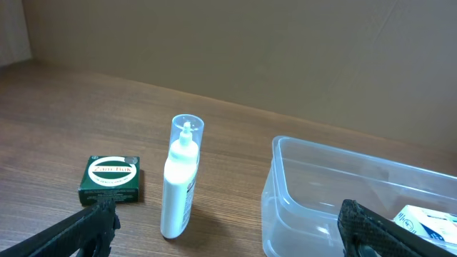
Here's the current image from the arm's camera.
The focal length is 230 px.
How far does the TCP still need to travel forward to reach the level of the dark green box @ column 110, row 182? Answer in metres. around 0.148 m
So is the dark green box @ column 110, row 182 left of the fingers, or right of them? left
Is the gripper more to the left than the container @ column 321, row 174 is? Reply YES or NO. YES
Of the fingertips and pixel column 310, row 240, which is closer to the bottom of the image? pixel column 310, row 240
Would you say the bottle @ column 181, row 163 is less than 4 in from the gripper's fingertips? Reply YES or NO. NO
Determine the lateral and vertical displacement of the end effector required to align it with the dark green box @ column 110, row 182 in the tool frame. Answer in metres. 0.141 m left / 0.106 m down
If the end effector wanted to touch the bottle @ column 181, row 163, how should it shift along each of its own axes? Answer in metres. 0.042 m left / 0.049 m down / 0.105 m forward
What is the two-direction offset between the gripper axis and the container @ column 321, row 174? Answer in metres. 0.132 m right / 0.130 m down
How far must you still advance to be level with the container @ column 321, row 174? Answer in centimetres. around 19.7 cm
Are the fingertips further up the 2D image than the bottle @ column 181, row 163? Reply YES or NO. NO
